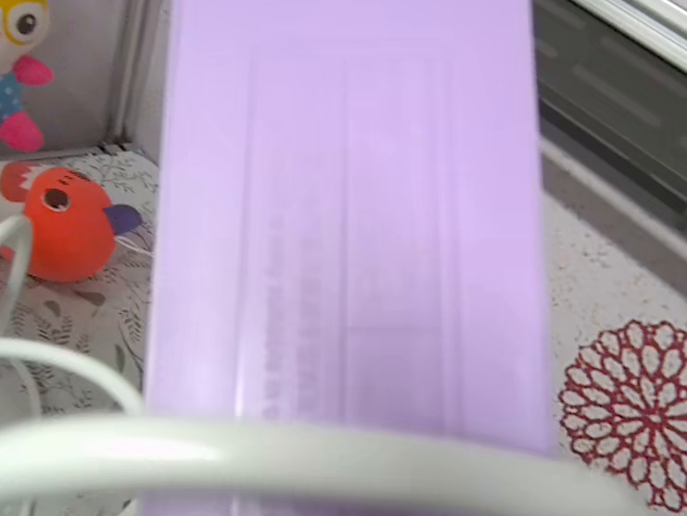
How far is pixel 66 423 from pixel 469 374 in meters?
0.048

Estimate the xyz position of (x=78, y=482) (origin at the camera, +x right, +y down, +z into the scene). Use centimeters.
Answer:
(-2.9, 2.3, 6.5)

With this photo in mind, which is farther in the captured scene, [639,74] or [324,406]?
[639,74]

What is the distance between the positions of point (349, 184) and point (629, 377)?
1.829ft

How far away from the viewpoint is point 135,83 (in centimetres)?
87.6

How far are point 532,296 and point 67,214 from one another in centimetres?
56.2

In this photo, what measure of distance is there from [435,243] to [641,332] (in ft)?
1.764

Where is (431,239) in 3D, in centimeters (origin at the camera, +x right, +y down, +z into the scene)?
(1.2, -0.2, 8.5)

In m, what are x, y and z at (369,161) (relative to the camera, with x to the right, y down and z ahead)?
(0.004, -0.012, 0.087)

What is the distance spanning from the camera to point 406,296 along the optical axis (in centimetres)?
8.2

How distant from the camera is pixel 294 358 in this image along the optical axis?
0.079 metres

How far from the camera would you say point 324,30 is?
0.304 feet

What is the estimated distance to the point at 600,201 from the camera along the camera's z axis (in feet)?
1.828

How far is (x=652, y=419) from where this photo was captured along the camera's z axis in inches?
22.02

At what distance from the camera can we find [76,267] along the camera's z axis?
590mm

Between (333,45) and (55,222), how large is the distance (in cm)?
53.7

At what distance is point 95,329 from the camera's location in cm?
59.7

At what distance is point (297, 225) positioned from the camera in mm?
84

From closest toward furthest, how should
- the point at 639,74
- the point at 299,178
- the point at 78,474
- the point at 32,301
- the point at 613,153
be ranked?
1. the point at 78,474
2. the point at 299,178
3. the point at 613,153
4. the point at 639,74
5. the point at 32,301

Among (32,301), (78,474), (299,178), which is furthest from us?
(32,301)

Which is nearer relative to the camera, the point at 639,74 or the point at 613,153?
the point at 613,153

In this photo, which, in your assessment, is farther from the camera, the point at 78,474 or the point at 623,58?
the point at 623,58

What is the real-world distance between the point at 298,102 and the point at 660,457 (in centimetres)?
59.2
